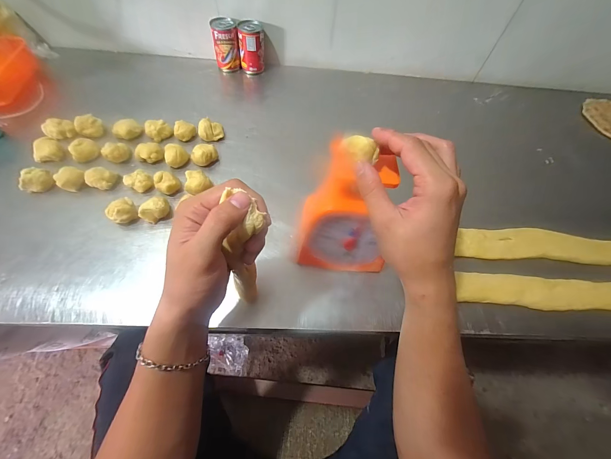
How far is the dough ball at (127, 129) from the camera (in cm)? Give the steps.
Endpoints: (111, 129), (143, 129)
Real span ~ 5.7 cm
Apparent span = 143 - 111 = 32 px
Focal length ~ 270 px
Depth = focal length * real span / apparent span = 270 * 5.7 / 32 = 48.1 cm
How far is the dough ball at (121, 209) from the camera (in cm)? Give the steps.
Endpoints: (104, 211), (137, 211)
Real span ~ 4.9 cm
Apparent span = 137 - 104 = 33 px
Depth = focal length * real span / apparent span = 270 * 4.9 / 33 = 40.1 cm
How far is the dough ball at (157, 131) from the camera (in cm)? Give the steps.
Endpoints: (144, 131), (173, 131)
Real span ~ 5.3 cm
Apparent span = 173 - 144 = 29 px
Depth = focal length * real span / apparent span = 270 * 5.3 / 29 = 49.3 cm
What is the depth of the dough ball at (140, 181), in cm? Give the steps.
Endpoints: (122, 181), (153, 181)
Real span ~ 5.1 cm
Apparent span = 153 - 122 = 31 px
Depth = focal length * real span / apparent span = 270 * 5.1 / 31 = 44.4 cm
